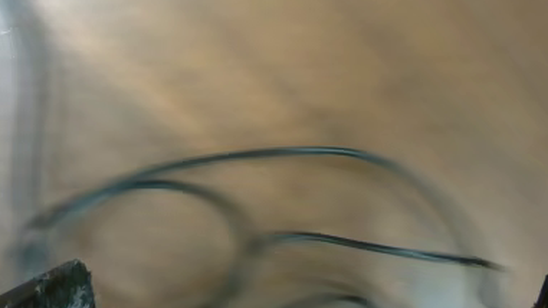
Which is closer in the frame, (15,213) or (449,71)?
(15,213)

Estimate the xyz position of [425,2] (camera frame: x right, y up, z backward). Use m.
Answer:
(0.076, 0.076, -0.224)

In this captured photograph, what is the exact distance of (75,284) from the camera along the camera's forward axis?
0.095 m

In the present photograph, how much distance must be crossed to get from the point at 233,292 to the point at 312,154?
0.252 ft

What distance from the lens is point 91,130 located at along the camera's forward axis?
207 millimetres

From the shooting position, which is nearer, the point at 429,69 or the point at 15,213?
the point at 15,213

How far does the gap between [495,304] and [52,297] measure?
0.836ft

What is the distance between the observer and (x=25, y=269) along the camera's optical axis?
21.2 cm

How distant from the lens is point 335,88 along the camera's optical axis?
22.4 cm

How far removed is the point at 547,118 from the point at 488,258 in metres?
0.087

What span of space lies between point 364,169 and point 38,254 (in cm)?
15.2

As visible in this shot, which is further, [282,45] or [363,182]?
[363,182]

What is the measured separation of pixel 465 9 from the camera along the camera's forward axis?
22.9 cm

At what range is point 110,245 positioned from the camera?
0.217 meters

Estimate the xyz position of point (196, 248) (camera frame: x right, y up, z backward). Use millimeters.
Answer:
(-35, -44, -225)

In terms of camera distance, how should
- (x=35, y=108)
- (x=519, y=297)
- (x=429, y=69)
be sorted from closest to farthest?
(x=35, y=108) < (x=429, y=69) < (x=519, y=297)

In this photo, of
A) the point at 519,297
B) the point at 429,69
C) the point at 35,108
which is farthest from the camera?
the point at 519,297

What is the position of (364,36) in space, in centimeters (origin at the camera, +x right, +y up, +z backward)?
(4.4, 5.7, -22.2)

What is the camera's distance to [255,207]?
0.227 meters

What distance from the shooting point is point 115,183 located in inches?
8.37

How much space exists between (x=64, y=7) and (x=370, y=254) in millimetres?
183

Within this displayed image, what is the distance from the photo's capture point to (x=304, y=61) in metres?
0.218

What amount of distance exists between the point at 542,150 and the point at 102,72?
23.5 centimetres
